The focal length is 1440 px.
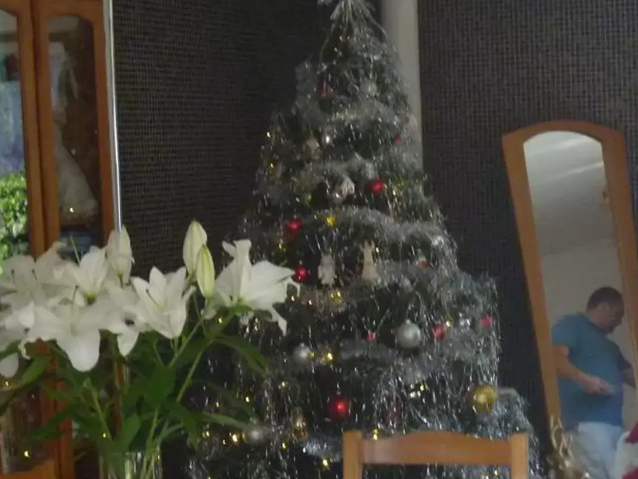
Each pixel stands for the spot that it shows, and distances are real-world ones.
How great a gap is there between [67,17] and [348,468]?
155 cm

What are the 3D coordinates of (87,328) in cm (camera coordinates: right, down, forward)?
(-37, 14, 237)

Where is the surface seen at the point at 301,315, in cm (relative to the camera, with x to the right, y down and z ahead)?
(-5, 24, 451)

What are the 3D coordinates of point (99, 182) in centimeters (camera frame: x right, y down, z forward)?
(-59, -15, 401)

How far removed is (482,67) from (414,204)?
57.2 inches

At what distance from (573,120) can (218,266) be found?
153cm

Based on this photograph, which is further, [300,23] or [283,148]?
[300,23]

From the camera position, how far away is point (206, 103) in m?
5.28

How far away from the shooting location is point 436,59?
236 inches

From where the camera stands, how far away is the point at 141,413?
253 centimetres

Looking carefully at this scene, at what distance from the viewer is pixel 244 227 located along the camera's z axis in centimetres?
467

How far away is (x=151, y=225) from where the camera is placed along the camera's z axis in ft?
16.3

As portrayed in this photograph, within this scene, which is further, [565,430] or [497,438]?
[565,430]

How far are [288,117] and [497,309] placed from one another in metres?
1.43

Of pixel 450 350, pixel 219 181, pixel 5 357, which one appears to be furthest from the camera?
pixel 219 181

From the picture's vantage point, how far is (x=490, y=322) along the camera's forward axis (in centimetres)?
474

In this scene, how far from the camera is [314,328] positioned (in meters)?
4.52

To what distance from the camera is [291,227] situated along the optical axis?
4575mm

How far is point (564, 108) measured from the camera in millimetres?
5810

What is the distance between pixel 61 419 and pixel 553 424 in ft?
10.1

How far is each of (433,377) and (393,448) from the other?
1412mm

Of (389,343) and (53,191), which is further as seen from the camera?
(389,343)

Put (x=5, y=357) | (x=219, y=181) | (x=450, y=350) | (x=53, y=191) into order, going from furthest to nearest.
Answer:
(x=219, y=181)
(x=450, y=350)
(x=53, y=191)
(x=5, y=357)
